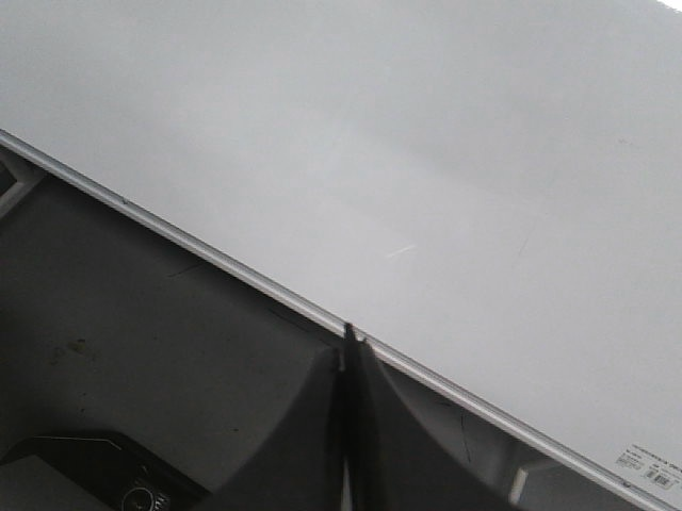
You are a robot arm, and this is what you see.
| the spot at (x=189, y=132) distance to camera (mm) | 466 |
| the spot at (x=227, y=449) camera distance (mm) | 1086 |
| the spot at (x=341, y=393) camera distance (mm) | 91 |
